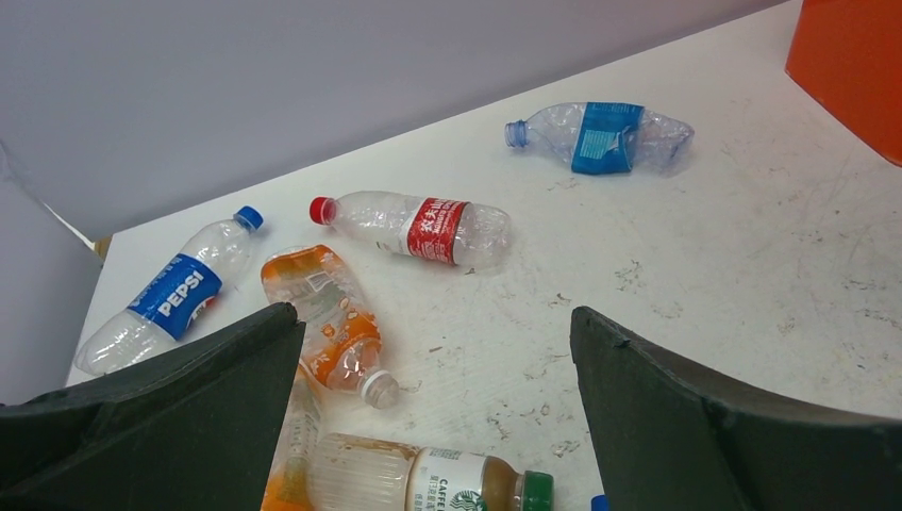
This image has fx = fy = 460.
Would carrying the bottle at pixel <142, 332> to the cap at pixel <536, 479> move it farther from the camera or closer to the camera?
Closer

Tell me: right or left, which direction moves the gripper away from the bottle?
Right

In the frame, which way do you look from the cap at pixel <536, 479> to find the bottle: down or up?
Up

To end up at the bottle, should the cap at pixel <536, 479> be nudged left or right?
Left

